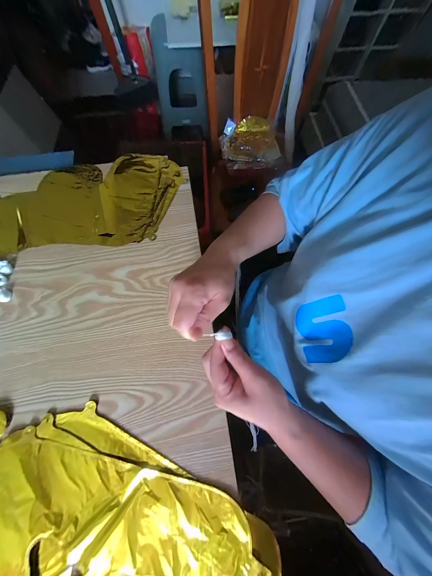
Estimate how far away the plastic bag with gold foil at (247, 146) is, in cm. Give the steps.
Edge pixels: (220, 147), (279, 147)
Physical size ≈ 24.1 cm
Size in pixels = 279 − 220 = 59 px
Focal length ≈ 190 px
Distance from the camera = focal length × physical size ÷ size in pixels = 190 × 24.1 ÷ 59 = 77.6 cm
